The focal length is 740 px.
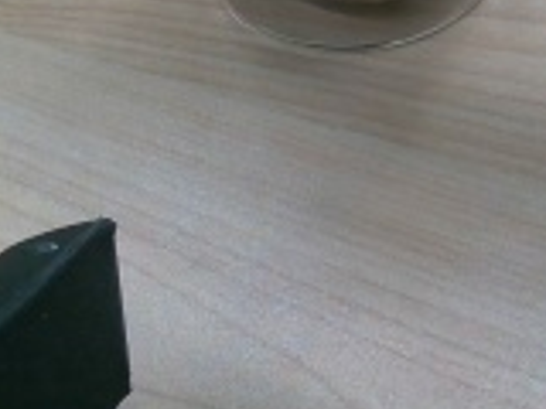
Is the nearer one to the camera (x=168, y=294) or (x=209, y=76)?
(x=168, y=294)

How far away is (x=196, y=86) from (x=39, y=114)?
3.0 cm

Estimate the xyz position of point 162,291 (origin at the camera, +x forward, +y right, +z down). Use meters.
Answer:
(0.124, -0.017, 0.014)

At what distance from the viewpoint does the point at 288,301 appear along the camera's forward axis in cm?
11.9

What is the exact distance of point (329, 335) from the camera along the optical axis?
0.115 meters

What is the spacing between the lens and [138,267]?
0.419ft

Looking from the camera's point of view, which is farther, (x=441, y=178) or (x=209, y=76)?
(x=209, y=76)

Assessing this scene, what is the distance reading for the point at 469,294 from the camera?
0.375 ft

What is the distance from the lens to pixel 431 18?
14.1 centimetres

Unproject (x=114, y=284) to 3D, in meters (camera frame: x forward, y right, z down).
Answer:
(0.090, -0.018, 0.009)

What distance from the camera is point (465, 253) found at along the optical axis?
0.118m

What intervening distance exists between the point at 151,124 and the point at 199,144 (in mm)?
11

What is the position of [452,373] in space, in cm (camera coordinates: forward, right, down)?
(10.8, 2.7, 2.5)

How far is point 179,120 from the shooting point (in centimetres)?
14.3

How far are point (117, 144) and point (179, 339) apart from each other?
42 mm

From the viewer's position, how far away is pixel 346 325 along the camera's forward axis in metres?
0.115

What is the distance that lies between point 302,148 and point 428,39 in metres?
0.035

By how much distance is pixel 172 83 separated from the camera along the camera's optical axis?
14.8cm

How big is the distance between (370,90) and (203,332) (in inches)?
2.15
